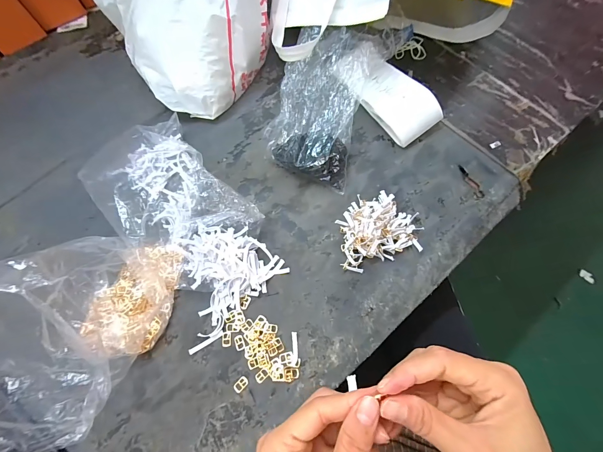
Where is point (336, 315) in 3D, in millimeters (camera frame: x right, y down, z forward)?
(48, 122, 389)

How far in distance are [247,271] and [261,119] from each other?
0.280 m

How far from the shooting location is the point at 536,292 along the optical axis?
3.282 ft

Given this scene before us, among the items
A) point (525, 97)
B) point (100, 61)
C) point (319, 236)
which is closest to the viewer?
point (319, 236)

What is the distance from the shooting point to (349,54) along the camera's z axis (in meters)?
0.444

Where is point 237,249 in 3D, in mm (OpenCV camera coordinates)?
(-92, 33, 407)

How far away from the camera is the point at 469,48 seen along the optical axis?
1.743 feet

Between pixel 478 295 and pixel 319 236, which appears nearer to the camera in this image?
pixel 319 236

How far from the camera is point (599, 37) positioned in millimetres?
526

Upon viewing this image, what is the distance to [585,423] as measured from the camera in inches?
35.14

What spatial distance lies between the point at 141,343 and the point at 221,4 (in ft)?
1.667

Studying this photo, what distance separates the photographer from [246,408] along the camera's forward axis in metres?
0.357

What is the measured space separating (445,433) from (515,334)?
1.113 m

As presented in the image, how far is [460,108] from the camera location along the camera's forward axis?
47.0 centimetres

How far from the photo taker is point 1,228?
1.478ft

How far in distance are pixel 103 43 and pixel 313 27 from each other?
0.463 meters

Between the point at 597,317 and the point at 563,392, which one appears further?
the point at 597,317

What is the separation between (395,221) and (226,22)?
1.340ft

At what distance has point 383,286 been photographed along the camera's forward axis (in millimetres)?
401

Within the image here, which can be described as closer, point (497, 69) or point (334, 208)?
point (334, 208)

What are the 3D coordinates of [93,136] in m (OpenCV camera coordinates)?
(-0.407, -0.175, 0.559)

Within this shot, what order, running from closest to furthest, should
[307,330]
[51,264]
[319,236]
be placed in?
[51,264] → [307,330] → [319,236]

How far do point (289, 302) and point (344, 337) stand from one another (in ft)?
0.284
